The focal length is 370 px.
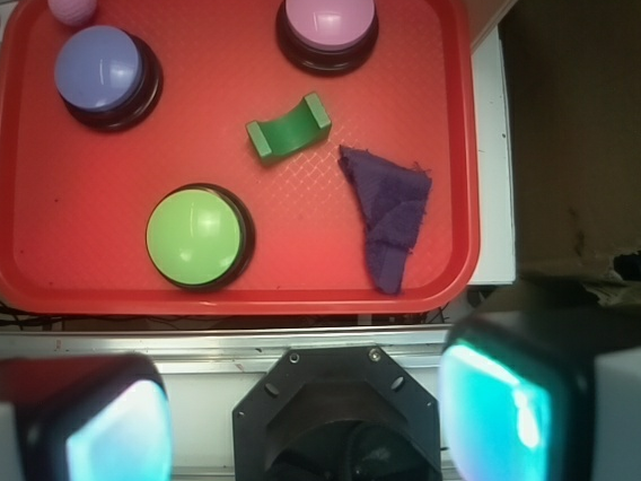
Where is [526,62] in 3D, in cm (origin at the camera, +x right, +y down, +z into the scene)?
(18.7, -16.1, 33.0)

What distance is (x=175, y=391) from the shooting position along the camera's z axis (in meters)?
0.283

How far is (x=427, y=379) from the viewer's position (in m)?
0.297

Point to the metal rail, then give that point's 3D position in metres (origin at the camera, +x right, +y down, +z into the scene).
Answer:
[213, 346], at (-0.082, 0.082, 0.283)

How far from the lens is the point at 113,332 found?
0.942ft

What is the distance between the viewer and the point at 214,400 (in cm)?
28.5

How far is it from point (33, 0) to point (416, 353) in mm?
454

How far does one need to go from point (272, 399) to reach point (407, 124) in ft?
0.798

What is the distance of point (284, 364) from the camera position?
10.61 inches

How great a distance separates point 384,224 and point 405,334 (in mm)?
91

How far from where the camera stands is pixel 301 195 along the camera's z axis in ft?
1.003

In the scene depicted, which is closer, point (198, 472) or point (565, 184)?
point (198, 472)

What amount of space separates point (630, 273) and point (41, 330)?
488mm

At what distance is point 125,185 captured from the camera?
0.298 meters

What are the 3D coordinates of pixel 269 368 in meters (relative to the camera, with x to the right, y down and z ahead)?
(-0.039, 0.099, 0.285)

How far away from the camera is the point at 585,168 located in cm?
30.5

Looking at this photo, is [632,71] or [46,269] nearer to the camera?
[632,71]
